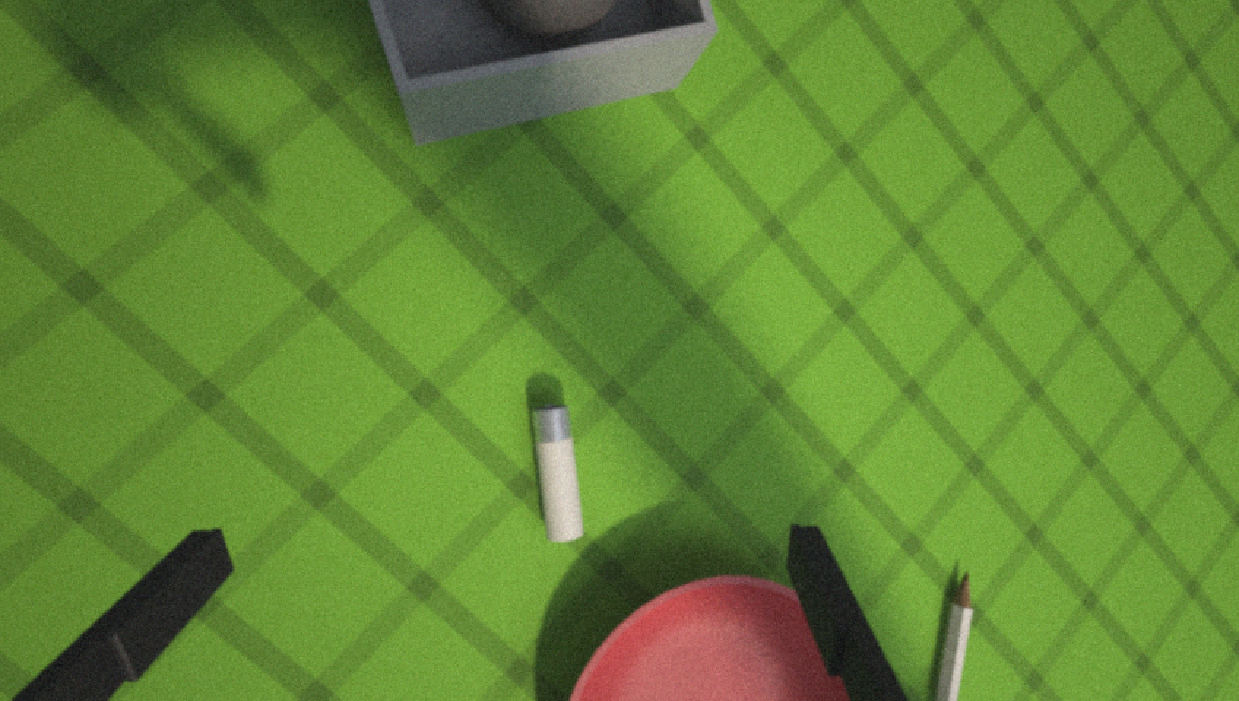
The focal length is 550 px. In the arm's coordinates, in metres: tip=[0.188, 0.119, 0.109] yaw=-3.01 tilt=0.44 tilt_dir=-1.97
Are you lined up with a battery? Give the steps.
Battery: pixel (557, 472)
Where the gripper would land: (496, 449)
Offset right in the image: about 0.022 m
Offset up in the image: about -0.007 m
Image right, in the arm's axes = (cos(yaw), sin(yaw)) = (cos(-3.01), sin(-3.01)) = (-0.991, -0.131)
Image up, in the arm's axes = (-sin(yaw), cos(yaw)) = (0.131, -0.991)
Move = offset right * image right + offset up * image up = 0.022 * (-0.991, -0.131) + (-0.007) * (0.131, -0.991) = (-0.023, 0.004) m
Goal = tip + move = (0.188, 0.119) + (-0.023, 0.004) = (0.165, 0.123) m
Distance to move = sqrt((-0.023)^2 + 0.004^2) = 0.023 m
Lined up (within 0.02 m)? 0.023 >= 0.02, so no
